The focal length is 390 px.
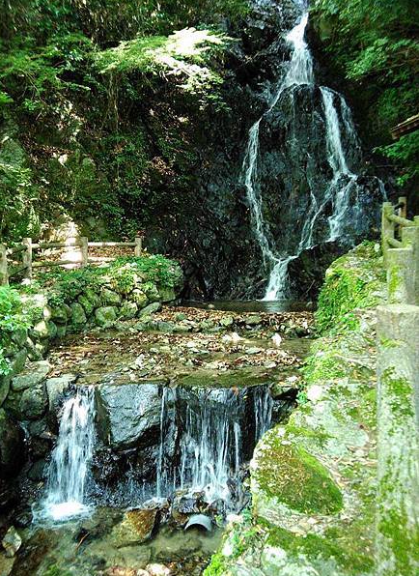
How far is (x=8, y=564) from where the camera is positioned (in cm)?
450

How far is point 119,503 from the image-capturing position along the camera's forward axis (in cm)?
562

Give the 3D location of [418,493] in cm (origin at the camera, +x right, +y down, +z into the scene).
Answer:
(85, 83, 159)

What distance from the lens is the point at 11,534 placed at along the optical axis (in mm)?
4868

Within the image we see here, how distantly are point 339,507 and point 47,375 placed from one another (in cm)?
561

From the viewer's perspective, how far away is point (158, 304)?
10.8 metres

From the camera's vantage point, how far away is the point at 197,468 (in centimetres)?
591

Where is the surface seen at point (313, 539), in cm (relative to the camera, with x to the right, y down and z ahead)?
(52, 126, 196)

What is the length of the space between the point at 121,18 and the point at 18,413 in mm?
13675

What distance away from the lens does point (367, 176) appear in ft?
47.3

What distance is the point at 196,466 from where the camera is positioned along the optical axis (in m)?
5.92

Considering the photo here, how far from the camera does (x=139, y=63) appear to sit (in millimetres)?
11060

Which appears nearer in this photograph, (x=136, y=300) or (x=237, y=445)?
(x=237, y=445)

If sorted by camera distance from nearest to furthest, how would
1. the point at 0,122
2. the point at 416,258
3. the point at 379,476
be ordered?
the point at 379,476 < the point at 416,258 < the point at 0,122

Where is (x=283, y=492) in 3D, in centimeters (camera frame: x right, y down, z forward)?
(43, 120, 229)

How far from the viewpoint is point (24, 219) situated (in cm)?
1092

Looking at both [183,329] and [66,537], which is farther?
[183,329]

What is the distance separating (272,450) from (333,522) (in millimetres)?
619

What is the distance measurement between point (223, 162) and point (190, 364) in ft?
35.8

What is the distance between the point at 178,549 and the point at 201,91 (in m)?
14.6

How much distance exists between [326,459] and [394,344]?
1215mm

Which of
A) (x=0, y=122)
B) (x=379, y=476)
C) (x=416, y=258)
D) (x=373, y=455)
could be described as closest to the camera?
(x=379, y=476)
